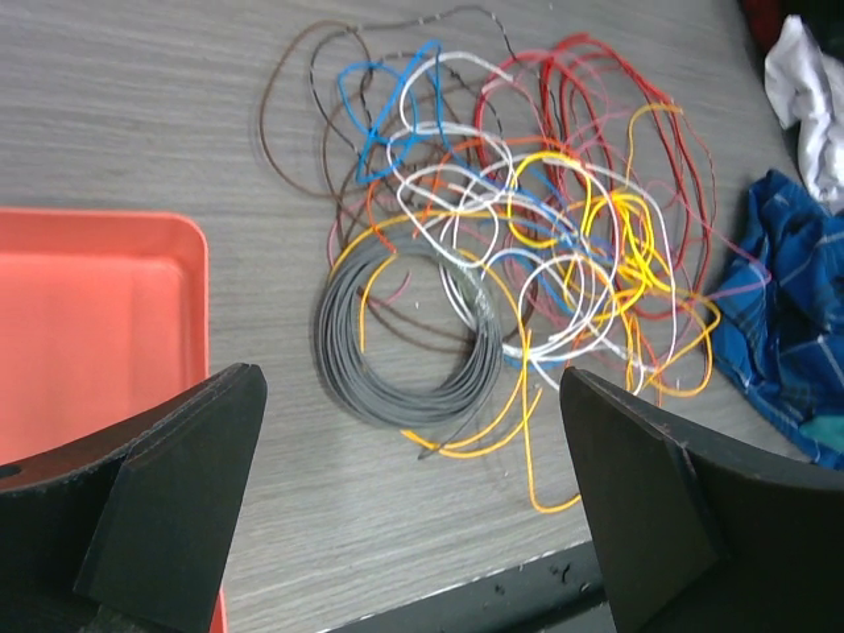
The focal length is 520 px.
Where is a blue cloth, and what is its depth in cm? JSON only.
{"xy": [778, 342], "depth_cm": 48.2}
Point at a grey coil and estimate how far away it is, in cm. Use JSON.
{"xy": [379, 402], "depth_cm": 29.7}
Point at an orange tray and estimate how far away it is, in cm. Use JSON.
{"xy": [103, 289], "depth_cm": 24.8}
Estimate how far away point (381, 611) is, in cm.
28.3
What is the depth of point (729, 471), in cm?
7.4
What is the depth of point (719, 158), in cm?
53.0
